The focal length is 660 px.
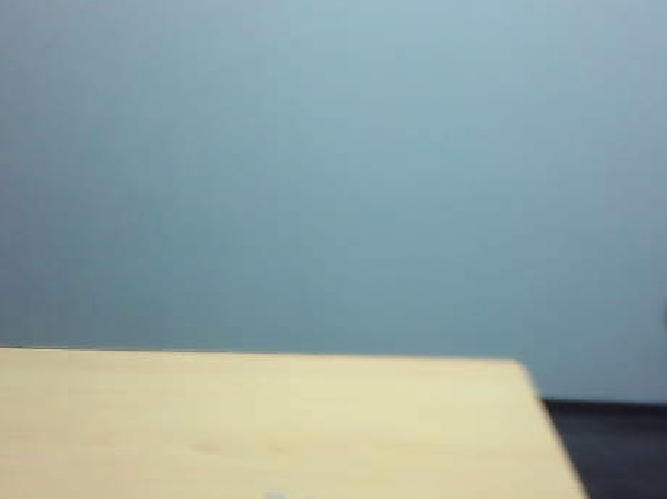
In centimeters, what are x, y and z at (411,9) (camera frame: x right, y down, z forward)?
(19.2, -59.1, 164.5)

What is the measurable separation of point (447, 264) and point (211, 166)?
28.06 inches

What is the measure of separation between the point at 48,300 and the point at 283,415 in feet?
4.719

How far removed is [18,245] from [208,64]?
73.2cm

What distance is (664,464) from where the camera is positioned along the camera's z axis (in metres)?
1.810

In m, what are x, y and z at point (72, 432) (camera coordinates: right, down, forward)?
(-0.256, 0.180, 0.656)

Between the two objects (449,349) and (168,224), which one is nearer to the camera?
(168,224)

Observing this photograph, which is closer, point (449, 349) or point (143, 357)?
point (143, 357)

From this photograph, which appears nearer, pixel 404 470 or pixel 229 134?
pixel 404 470

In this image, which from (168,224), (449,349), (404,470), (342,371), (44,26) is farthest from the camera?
(449,349)

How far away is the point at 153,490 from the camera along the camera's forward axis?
574 millimetres

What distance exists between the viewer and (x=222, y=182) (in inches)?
70.64

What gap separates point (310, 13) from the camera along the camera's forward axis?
164.6 centimetres

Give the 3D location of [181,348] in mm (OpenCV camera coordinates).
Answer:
(-450, 294, 1973)

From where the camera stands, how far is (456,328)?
1.968m

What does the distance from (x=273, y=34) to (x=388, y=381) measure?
1.157 meters

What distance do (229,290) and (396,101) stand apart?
70.8 centimetres

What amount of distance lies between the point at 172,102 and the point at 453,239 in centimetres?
84.0

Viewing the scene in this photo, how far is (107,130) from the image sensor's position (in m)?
1.744

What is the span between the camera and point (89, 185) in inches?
70.64

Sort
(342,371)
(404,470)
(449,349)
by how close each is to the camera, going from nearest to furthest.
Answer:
1. (404,470)
2. (342,371)
3. (449,349)

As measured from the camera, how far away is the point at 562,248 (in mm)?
1884

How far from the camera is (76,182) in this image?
1.793 m
